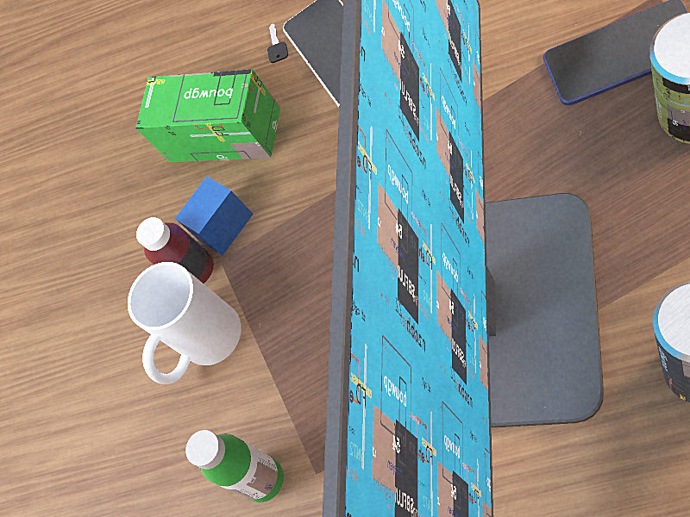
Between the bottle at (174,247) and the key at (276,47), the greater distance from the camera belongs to the key.
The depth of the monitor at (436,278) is 68.4 centimetres.
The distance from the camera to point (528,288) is 92.8 centimetres.
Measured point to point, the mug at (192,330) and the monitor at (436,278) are 34.0 centimetres apart.
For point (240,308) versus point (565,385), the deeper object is point (240,308).
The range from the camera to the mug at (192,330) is 95.2 centimetres.
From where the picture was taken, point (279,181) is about 108.3 centimetres away.
